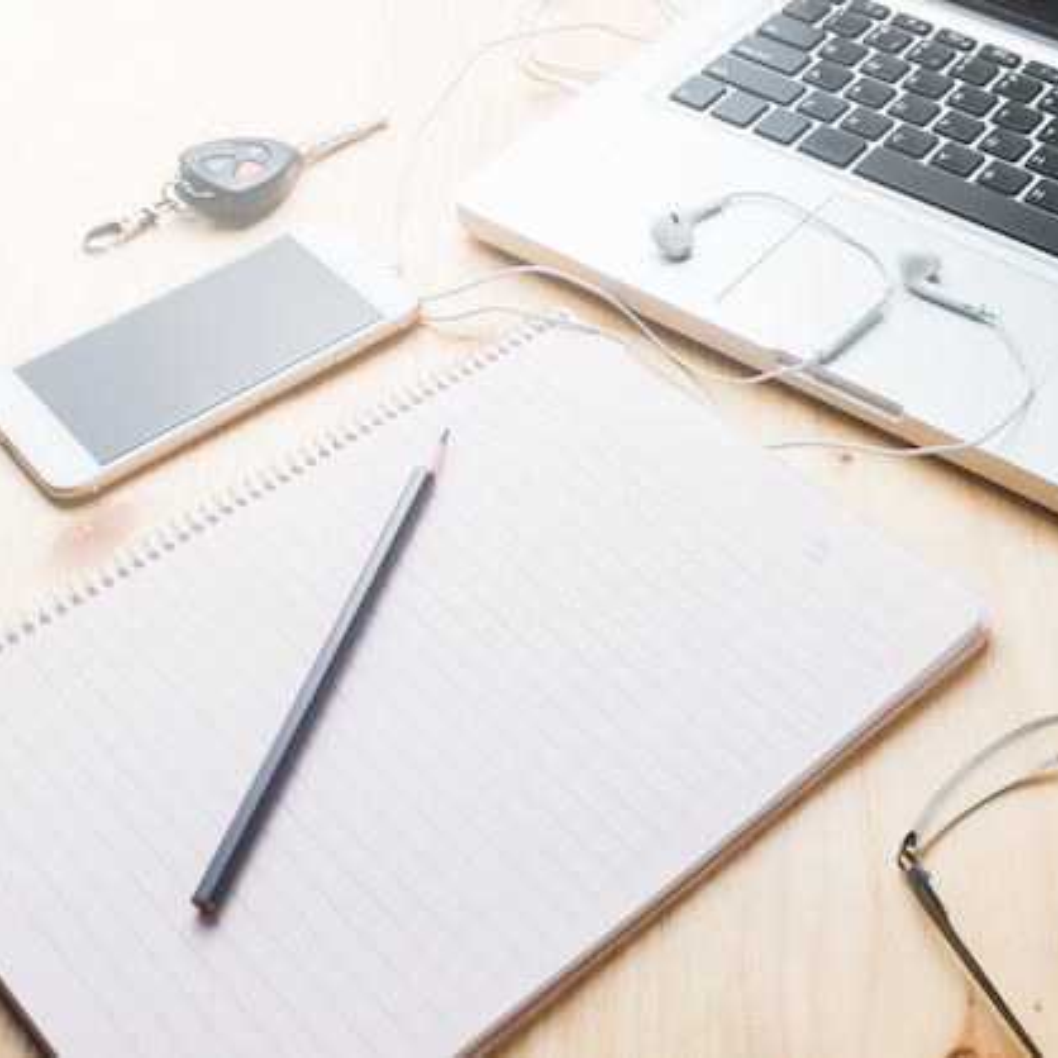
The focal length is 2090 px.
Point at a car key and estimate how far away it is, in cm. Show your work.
Position in the image: (226, 183)
Endpoints: (84, 241), (385, 120)
Span in pixels = √((385 − 84)² + (241 − 120)²) = 324 px
Physical span ≈ 10.9 cm
Distance = focal length × physical span ÷ span in pixels = 2090 × 10.9 ÷ 324 = 70.3 cm
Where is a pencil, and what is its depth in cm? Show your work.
Position in the image: (312, 689)
Endpoints: (201, 912), (444, 431)
Span in pixels = √((444 − 201)² + (912 − 431)²) = 539 px
Physical span ≈ 14.3 cm
Distance = focal length × physical span ÷ span in pixels = 2090 × 14.3 ÷ 539 = 55.4 cm
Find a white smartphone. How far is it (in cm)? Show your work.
Position in the image: (191, 360)
Endpoints: (3, 441), (393, 274)
Span in pixels = √((393 − 3)² + (441 − 274)²) = 424 px
Physical span ≈ 13.1 cm
Distance = focal length × physical span ÷ span in pixels = 2090 × 13.1 ÷ 424 = 64.6 cm
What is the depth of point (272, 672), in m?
0.574
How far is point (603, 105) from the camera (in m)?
0.720
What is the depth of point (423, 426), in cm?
63.0
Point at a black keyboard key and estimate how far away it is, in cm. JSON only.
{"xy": [983, 206], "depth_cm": 67.3}
